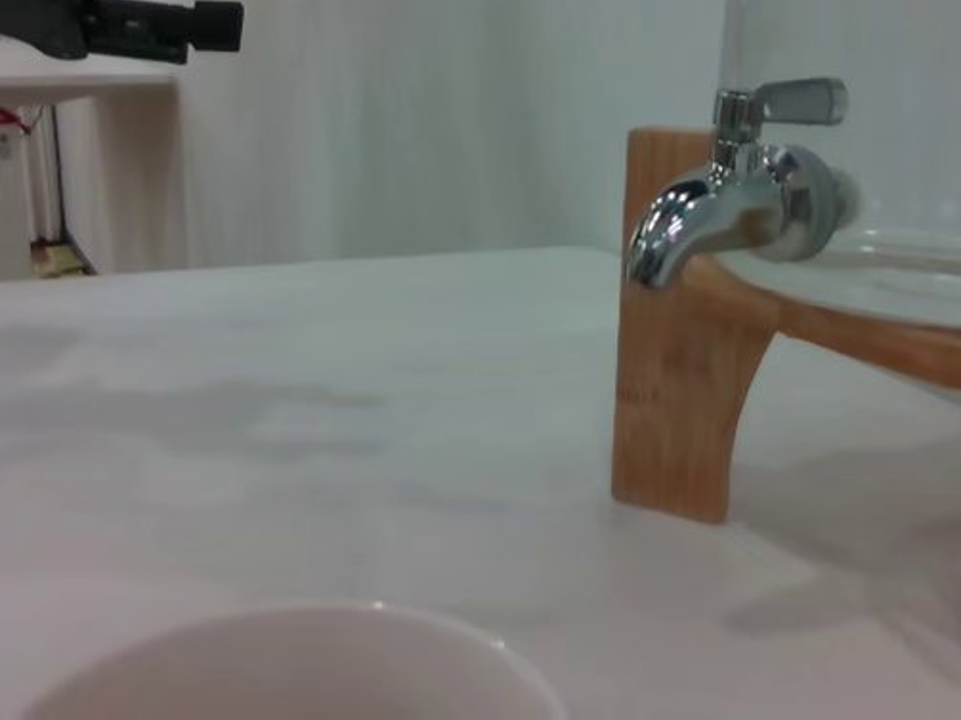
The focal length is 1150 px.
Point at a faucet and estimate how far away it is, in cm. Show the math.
Location: (774, 203)
Endpoints: (723, 90), (745, 249)
Apparent size = √((745 − 723)² + (249 − 90)²) = 161 px
True size ≈ 4.6 cm
Depth = focal length × true size / apparent size = 1150 × 4.6 / 161 = 32.9 cm
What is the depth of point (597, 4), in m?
0.87
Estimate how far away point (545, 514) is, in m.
0.45
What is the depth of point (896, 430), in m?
0.55
